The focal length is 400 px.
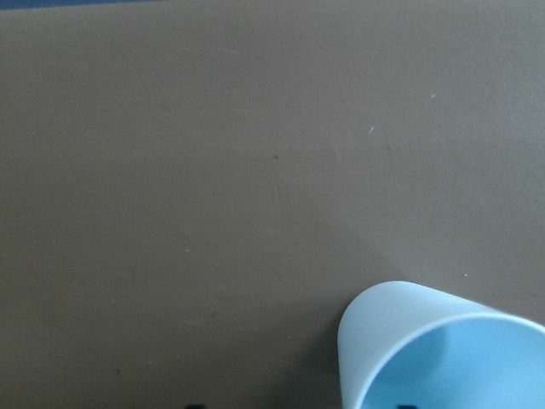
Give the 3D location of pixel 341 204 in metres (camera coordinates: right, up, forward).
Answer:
(0.035, 0.001, 0.199)

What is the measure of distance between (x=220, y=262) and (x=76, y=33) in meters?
0.14

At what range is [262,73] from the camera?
0.20m

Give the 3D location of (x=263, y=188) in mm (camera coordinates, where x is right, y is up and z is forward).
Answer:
(-5, 9, 199)

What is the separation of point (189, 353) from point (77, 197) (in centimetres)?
9.7

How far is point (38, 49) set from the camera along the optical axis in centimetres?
19.7

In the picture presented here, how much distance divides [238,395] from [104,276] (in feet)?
0.30

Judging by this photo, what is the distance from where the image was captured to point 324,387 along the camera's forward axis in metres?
0.20

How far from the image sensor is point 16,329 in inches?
7.91

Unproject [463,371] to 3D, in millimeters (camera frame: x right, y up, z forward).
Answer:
(92, -79, 191)

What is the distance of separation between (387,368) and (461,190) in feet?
0.32

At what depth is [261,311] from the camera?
20.1cm

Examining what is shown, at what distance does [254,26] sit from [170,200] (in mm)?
96

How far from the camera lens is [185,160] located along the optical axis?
198mm

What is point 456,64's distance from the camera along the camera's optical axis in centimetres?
19.7

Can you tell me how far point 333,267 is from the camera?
20.0 cm

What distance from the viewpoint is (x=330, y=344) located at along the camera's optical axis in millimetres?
201

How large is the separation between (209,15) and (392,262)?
6.05 inches
